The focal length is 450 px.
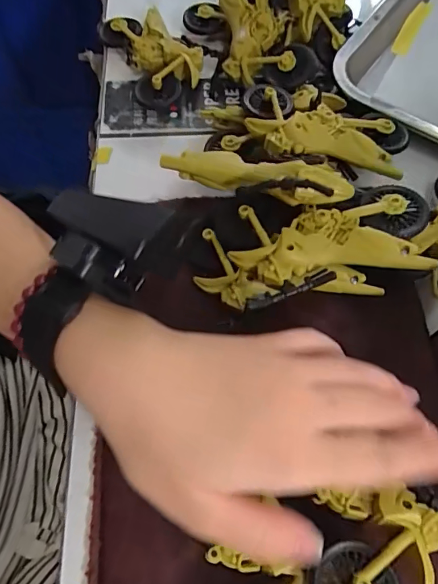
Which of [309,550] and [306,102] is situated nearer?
[309,550]

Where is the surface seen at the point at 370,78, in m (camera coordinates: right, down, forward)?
(0.138, -0.194, 0.407)

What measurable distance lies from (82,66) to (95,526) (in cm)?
64.5

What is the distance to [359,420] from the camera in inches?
7.86

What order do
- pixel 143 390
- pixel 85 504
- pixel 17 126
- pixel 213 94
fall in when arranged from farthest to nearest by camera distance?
1. pixel 17 126
2. pixel 213 94
3. pixel 85 504
4. pixel 143 390

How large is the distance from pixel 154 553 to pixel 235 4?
1.261ft

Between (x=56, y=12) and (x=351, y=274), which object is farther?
(x=56, y=12)

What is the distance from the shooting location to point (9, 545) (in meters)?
0.36

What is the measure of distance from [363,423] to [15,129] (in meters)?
0.73

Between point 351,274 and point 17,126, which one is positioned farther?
point 17,126

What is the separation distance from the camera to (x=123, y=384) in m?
0.18

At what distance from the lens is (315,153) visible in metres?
0.31

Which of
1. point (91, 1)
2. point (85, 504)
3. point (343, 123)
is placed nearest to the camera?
point (85, 504)

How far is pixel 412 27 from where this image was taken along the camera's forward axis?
1.275 feet

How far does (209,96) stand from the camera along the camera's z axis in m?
0.37

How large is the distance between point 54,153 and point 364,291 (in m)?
0.65

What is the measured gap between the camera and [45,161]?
75.3 centimetres

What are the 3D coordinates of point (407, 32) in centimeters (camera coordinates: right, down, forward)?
(16.4, -22.7, 38.8)

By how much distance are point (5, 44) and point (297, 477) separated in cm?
72.8

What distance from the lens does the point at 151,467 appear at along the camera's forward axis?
0.18 meters

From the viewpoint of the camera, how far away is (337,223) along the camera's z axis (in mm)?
255

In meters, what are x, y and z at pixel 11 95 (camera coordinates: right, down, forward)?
(-0.327, -0.310, 0.695)

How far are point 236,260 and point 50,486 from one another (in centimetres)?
27.2
